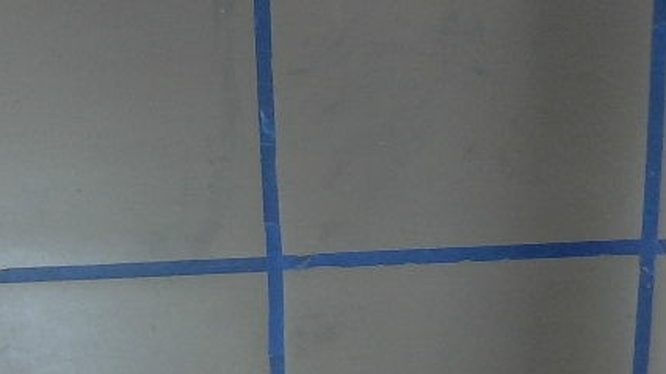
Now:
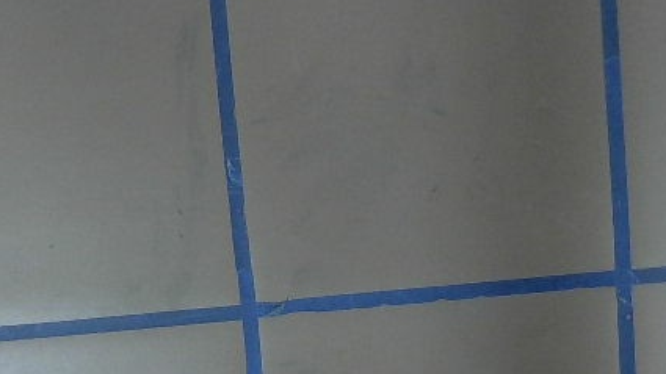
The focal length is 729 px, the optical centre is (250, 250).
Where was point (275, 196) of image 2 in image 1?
[307, 150]
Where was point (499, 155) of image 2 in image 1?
[536, 119]
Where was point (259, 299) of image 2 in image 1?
[285, 252]
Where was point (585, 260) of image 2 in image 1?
[612, 228]
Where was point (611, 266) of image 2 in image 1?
[638, 235]
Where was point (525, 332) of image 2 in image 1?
[546, 296]
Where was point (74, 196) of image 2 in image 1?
[103, 140]
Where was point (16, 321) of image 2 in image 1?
[41, 263]
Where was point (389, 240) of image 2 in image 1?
[419, 199]
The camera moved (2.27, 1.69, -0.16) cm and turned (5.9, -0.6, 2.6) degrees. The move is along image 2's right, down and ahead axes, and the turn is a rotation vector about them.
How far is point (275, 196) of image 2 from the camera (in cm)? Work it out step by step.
Match in image 1: (307, 150)
Lens distortion: small
Without the rotation = (307, 150) rotated by (-5.9, 0.6, -2.6) degrees = (311, 223)
Parallax in x = 311 − 275 = 36 px
Pixels from centre = 311 − 250 = 61 px
Depth = (focal length × move right − pixels from centre × move ahead) / parallax = (729 × 2.27 − 61 × (-0.16)) / 36 = (1654.83 − (-9.76)) / 36 = 1664.59 / 36 = 46.2 cm
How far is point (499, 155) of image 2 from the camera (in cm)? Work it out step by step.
Match in image 1: (536, 119)
Lens distortion: small
Without the rotation = (536, 119) rotated by (-5.9, 0.6, -2.6) degrees = (536, 182)
Parallax in x = 536 − 499 = 37 px
Pixels from centre = 536 − 250 = 286 px
Depth = (focal length × move right − pixels from centre × move ahead) / parallax = (729 × 2.27 − 286 × (-0.16)) / 37 = (1654.83 − (-45.76)) / 37 = 1700.59 / 37 = 46.0 cm
